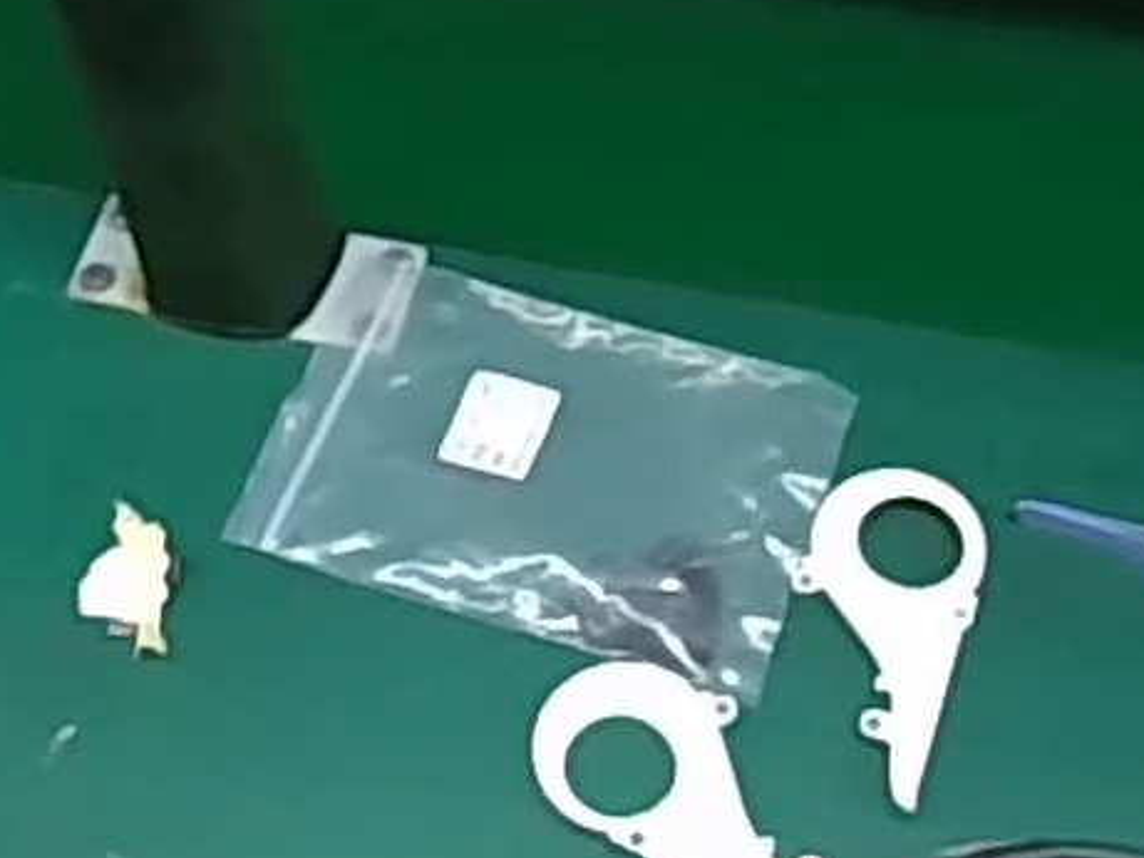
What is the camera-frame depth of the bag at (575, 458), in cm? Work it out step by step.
Edges: (294, 385), (804, 550)
Real size across the line of sight: about 14.7 cm
Size in the image = sqrt((804 - 294)^2 + (550 - 385)^2) = 536 px
Focal length: about 1810 px
Depth = focal length * real size / size in the image = 1810 * 14.7 / 536 = 49.6 cm
